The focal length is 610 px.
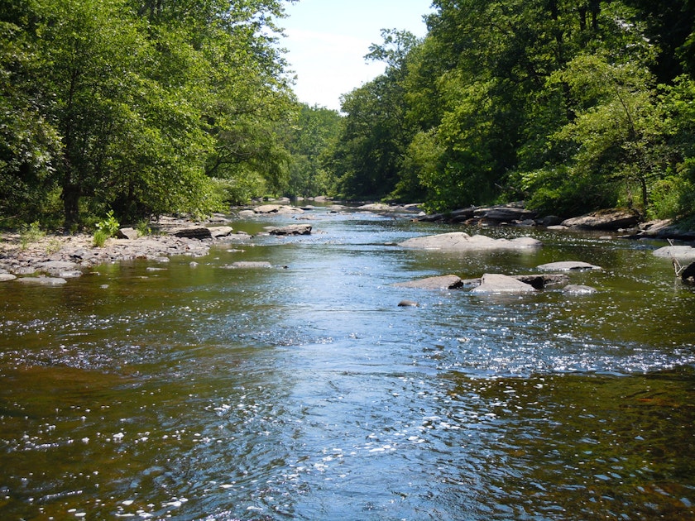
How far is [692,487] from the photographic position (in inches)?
160

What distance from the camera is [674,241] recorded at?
20.4 meters

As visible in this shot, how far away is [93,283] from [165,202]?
10137 mm

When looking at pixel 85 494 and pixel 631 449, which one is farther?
pixel 631 449

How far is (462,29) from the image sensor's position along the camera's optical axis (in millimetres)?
37406

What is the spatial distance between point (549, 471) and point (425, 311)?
577 centimetres

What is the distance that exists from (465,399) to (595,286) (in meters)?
7.48

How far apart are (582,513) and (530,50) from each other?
35.1m

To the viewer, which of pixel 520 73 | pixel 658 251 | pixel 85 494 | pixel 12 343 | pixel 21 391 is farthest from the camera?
pixel 520 73

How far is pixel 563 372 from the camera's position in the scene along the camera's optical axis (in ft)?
22.2

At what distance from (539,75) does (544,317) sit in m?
29.8

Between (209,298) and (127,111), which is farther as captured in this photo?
(127,111)

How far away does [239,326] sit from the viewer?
9039 mm

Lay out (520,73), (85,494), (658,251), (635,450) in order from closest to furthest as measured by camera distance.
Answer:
(85,494) < (635,450) < (658,251) < (520,73)

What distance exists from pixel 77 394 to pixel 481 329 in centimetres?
533

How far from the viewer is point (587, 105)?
107ft

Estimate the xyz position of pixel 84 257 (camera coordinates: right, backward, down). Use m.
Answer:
(-6.79, -15.85, -0.07)

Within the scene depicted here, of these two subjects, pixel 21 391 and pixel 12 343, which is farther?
pixel 12 343

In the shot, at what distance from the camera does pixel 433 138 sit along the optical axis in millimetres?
45344

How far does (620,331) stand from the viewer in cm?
856

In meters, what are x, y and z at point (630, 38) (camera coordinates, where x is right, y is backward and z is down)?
(12.28, -26.56, -9.62)

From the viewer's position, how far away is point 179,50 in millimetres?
24797

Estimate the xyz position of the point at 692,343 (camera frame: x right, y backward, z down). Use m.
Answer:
(4.43, -7.86, 1.07)
